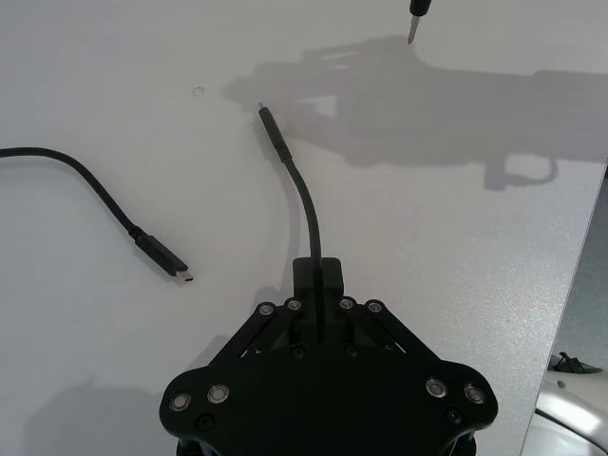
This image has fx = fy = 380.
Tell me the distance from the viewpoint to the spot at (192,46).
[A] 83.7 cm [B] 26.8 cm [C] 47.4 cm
B
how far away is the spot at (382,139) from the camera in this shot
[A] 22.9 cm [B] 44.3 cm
A
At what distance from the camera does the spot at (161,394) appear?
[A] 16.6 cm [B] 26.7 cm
A
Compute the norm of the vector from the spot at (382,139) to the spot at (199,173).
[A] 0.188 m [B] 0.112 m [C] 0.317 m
B
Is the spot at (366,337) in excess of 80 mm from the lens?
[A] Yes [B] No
A
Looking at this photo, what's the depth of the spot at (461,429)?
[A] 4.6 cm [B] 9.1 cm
B
